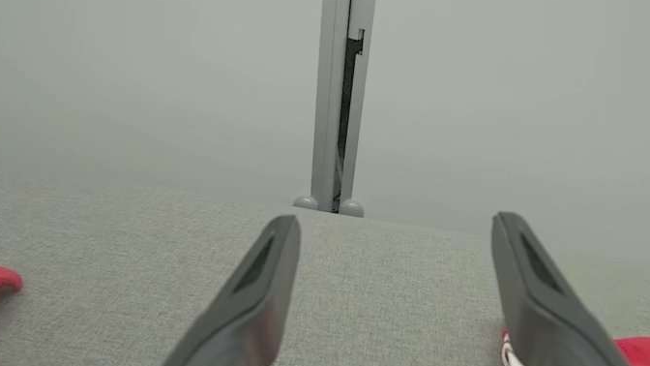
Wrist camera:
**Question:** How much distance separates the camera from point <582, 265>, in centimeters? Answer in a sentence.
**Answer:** Relative to the camera, point <582, 265> sits at a depth of 41.4 centimeters.

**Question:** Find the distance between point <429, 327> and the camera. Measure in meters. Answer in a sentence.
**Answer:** The distance between the lens and point <429, 327> is 0.314 meters.

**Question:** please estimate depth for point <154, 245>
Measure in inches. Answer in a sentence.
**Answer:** The estimated depth of point <154, 245> from the camera is 15.7 inches.

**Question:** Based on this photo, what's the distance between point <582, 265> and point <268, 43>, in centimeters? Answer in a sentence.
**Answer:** The segment joining point <582, 265> and point <268, 43> has a length of 51.3 centimeters.

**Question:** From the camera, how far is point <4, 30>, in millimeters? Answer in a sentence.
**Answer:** The distance from the camera to point <4, 30> is 765 millimeters.

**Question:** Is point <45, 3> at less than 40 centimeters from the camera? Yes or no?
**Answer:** No.

